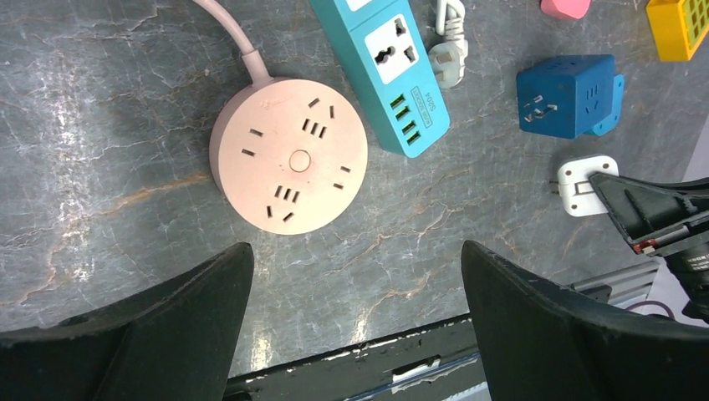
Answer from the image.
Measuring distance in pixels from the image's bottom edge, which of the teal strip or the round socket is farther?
the teal strip
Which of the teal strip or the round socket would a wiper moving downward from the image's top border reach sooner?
the teal strip
